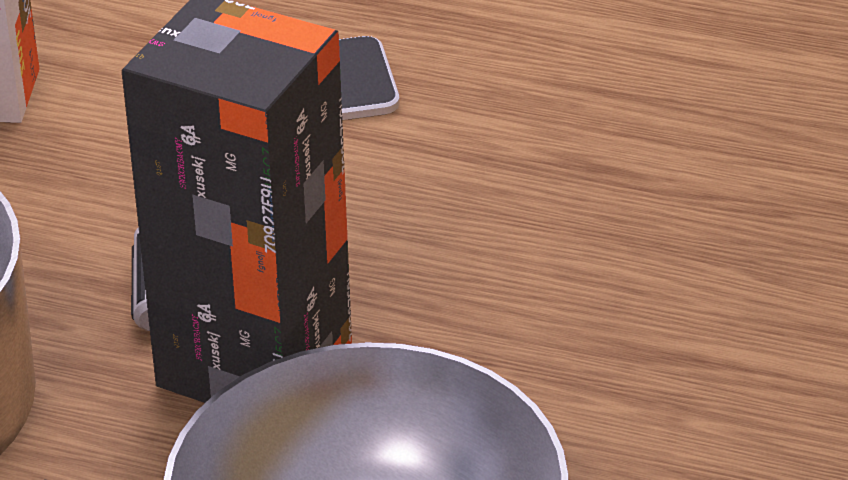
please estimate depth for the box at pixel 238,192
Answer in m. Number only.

1.23

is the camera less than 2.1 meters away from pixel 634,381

Yes.

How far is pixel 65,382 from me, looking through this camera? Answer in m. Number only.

1.35

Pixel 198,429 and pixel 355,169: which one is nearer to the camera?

pixel 198,429

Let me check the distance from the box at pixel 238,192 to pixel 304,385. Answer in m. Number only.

0.11

